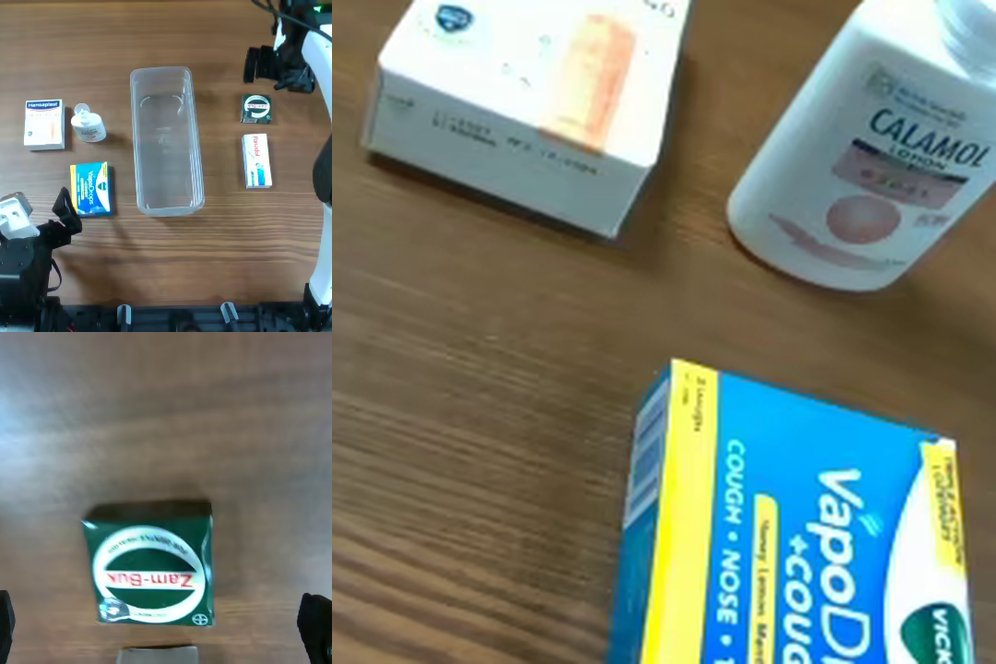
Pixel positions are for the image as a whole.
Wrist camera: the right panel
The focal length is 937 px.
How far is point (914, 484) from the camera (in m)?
0.23
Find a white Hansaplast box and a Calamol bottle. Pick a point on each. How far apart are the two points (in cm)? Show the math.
White Hansaplast box: pixel (537, 50), depth ≈ 26.9 cm
Calamol bottle: pixel (919, 125), depth ≈ 24.4 cm
Gap across the image ≈ 10.5 cm
Depth gap = 26.9 - 24.4 = 2.5 cm
Straight-line distance = sqrt(gap across the image^2 + depth gap^2) = sqrt(10.5^2 + 2.5^2) = 10.8 cm
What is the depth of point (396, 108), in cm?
25.8
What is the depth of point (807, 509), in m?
0.22
